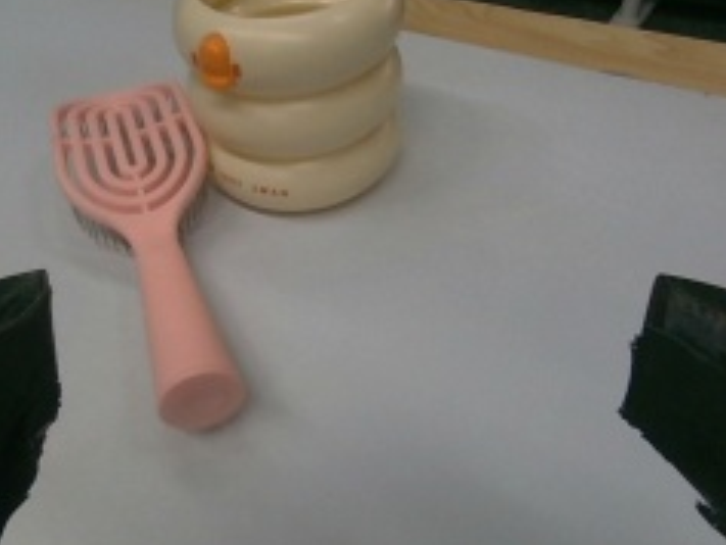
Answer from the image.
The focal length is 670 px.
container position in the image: (286, 71)
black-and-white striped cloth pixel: not visible
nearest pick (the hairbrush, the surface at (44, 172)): hairbrush
